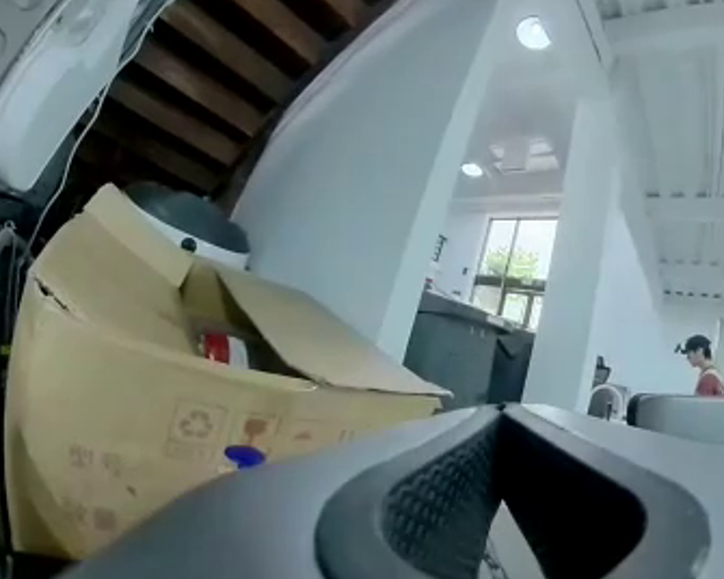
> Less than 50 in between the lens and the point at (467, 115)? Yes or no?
Yes
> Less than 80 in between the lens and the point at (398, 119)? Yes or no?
Yes
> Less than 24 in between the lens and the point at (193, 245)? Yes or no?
No
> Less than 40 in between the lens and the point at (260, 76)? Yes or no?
No
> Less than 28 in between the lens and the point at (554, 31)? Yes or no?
No
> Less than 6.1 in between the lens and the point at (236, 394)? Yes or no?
No
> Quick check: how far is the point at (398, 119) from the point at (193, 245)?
~31.1 in
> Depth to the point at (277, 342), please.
~19.5 in
